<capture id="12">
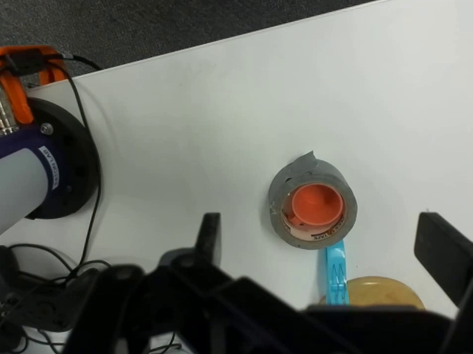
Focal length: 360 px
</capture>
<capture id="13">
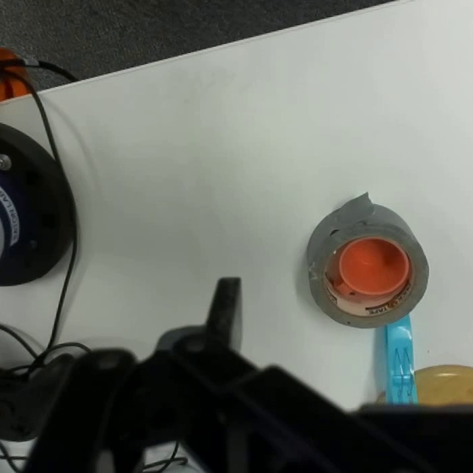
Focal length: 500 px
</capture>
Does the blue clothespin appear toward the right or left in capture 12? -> right
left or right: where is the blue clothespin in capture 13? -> right
